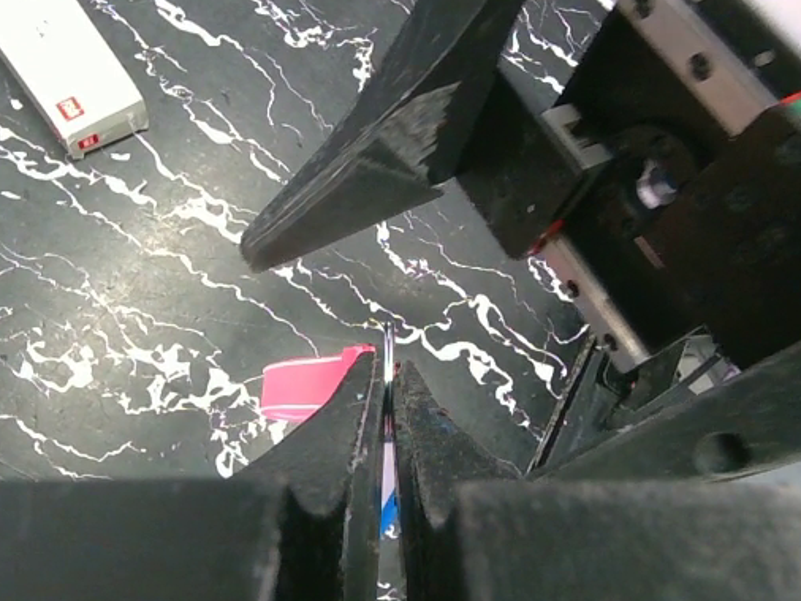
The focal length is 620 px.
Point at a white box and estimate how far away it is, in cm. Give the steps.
Position in the image: (51, 46)
Endpoints: (17, 76), (92, 24)
Apparent size = √((92 − 17)² + (76 − 24)²) = 91 px
Actual size ≈ 5.5 cm
Distance from the camera = focal length × actual size ÷ apparent size = 620 × 5.5 ÷ 91 = 37.5 cm
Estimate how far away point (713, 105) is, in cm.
13.1
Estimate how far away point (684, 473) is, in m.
0.123
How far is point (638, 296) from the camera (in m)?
0.182
